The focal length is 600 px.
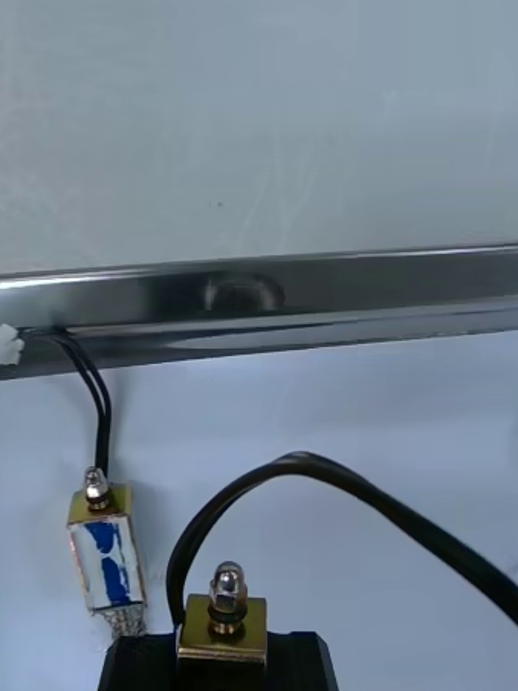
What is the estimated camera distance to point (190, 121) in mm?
142

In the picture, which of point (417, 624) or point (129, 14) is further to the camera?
point (417, 624)

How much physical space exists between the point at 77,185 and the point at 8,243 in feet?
0.071

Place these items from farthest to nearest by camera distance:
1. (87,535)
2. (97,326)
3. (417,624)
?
(417,624), (87,535), (97,326)

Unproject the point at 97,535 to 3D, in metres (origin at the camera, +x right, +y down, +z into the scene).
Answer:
(-0.039, 0.046, 0.141)

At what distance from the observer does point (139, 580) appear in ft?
0.484

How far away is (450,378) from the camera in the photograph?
0.163m

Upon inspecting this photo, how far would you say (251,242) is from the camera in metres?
0.149

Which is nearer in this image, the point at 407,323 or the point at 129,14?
the point at 129,14

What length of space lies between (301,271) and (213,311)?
1.9cm

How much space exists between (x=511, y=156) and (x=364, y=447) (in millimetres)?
82

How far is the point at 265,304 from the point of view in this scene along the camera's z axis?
0.398 ft

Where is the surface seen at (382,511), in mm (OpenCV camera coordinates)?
(34, 46, 165)

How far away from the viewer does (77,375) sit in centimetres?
14.8

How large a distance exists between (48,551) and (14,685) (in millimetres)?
45

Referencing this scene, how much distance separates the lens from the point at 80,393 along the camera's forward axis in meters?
0.149

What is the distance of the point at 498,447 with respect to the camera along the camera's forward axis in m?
0.169

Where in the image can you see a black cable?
(375, 502)
